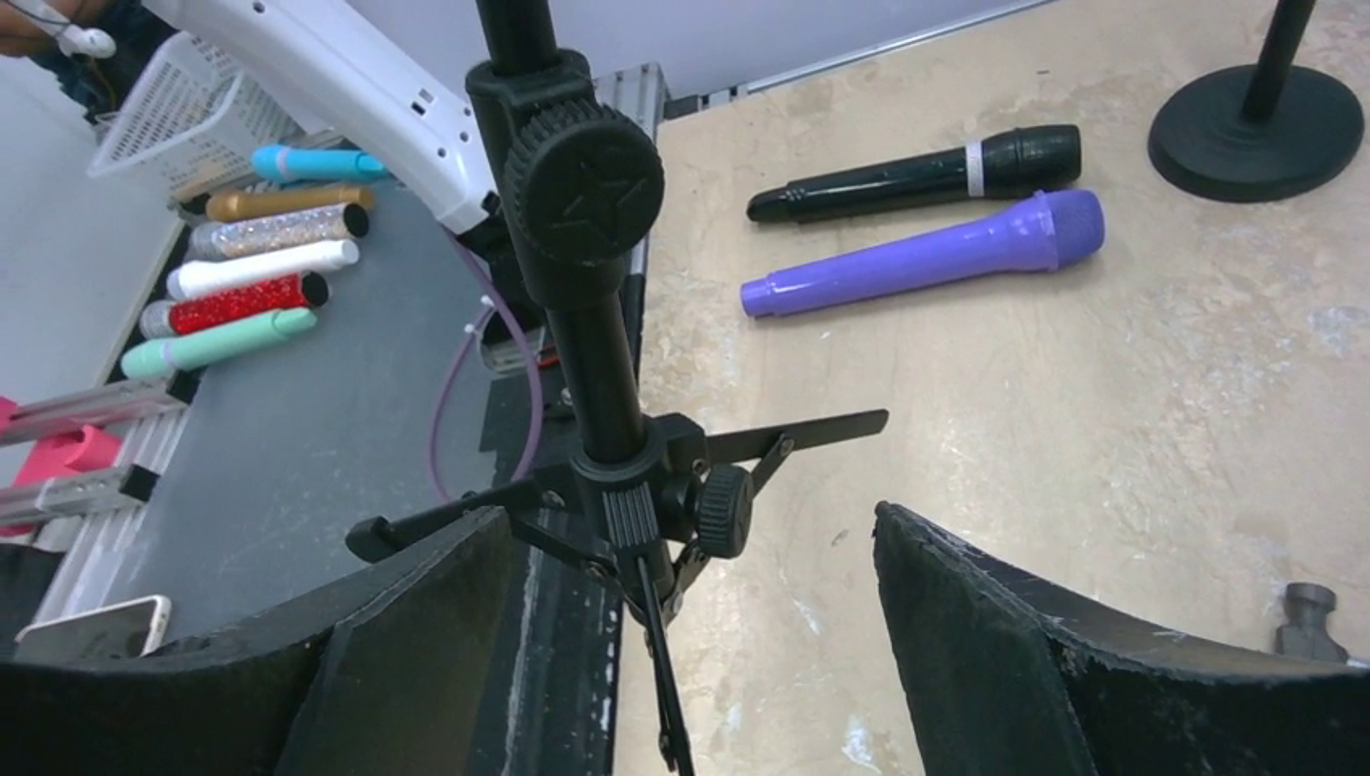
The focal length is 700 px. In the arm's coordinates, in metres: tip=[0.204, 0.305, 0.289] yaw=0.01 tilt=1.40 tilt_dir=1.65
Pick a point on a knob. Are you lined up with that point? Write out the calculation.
Knob: pixel (726, 493)
Going straight down, the gripper lands at: (703, 537)
Error right in the image ≈ 0.006 m
Error up in the image ≈ 0.009 m
Image right, in the arm's axes = (cos(yaw), sin(yaw)) = (cos(0.01), sin(0.01)) = (1.000, 0.010)
Image up, in the arm's axes = (-sin(yaw), cos(yaw)) = (-0.010, 1.000)
Move = error right · image right + error up · image up = 0.006 · (1.000, 0.010) + 0.009 · (-0.010, 1.000) = (0.006, 0.009) m
Target = tip + move = (0.204, 0.305) + (0.006, 0.009) = (0.210, 0.314) m
Distance to move = √(0.006² + 0.009²) = 0.011 m
Lined up (within 0.02 m)? 0.011 < 0.02, so yes
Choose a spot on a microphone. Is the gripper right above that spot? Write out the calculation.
Microphone: pixel (1044, 233)
Going straight down, the gripper lands at: (703, 537)
Error right in the image ≈ 0.145 m
Error up in the image ≈ 0.256 m
Image right, in the arm's axes = (cos(yaw), sin(yaw)) = (cos(0.01), sin(0.01)) = (1.000, 0.010)
Image up, in the arm's axes = (-sin(yaw), cos(yaw)) = (-0.010, 1.000)
Move = error right · image right + error up · image up = 0.145 · (1.000, 0.010) + 0.256 · (-0.010, 1.000) = (0.142, 0.257) m
Target = tip + move = (0.204, 0.305) + (0.142, 0.257) = (0.346, 0.562) m
Distance to move = √(0.142² + 0.257²) = 0.294 m
Lined up (within 0.02 m)? 0.294 ≥ 0.02, so no
